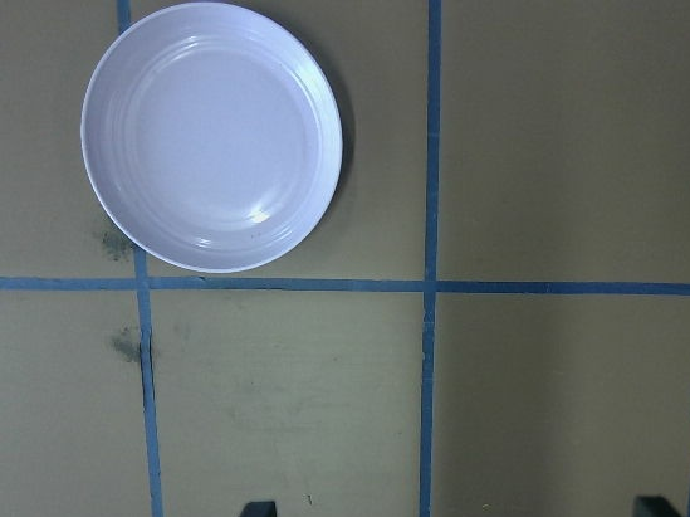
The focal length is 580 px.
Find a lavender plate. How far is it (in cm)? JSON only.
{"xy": [213, 137], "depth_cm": 45.8}
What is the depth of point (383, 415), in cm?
50.2
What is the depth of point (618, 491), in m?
0.512
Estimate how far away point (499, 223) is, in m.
0.471
